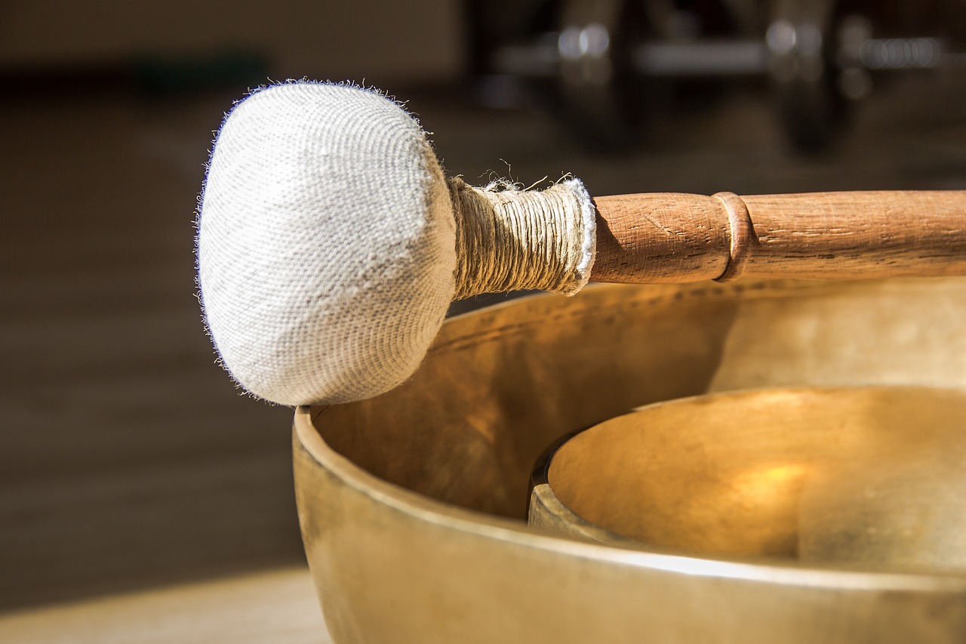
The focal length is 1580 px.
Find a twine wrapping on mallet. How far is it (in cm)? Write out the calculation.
Location: (521, 238)
Edges: (456, 240), (595, 236)
Span in pixels = sqrt((595 - 456)**2 + (240 - 236)**2) = 139 px
Physical span ~ 3.0 cm
Distance = focal length * physical span / span in pixels = 1580 * 3.0 / 139 = 34.1 cm
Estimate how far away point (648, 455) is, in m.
0.373
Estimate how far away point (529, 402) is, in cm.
39.9
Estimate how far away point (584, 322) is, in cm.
40.5
